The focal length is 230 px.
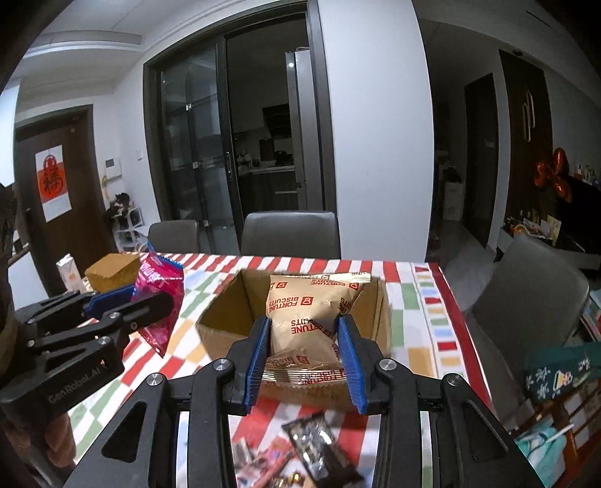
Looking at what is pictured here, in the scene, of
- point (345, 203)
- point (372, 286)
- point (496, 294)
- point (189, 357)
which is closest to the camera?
point (372, 286)

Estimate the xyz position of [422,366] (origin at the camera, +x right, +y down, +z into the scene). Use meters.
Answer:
(0.203, 0.186, 0.329)

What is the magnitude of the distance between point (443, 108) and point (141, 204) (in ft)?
14.051

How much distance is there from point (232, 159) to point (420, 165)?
1253mm

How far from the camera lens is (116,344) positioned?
0.239ft

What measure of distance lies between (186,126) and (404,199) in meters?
1.709

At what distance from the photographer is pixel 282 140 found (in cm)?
335.1

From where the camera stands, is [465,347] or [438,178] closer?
[465,347]

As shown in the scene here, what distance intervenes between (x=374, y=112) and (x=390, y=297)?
42.54 inches

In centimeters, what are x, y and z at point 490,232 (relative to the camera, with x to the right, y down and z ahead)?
(215.6, -29.7, 201.9)

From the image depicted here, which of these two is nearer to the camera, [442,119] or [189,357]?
[189,357]

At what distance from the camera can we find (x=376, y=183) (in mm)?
1263

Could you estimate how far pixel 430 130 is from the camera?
1024 mm

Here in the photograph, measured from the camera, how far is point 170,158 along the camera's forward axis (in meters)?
1.635

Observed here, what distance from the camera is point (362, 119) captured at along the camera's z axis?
3.621ft

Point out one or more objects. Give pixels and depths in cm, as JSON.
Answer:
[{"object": "tan biscuit packets", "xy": [312, 315], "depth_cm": 11.1}]

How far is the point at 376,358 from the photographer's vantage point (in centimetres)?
8.0

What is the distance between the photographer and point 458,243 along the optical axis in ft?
7.670
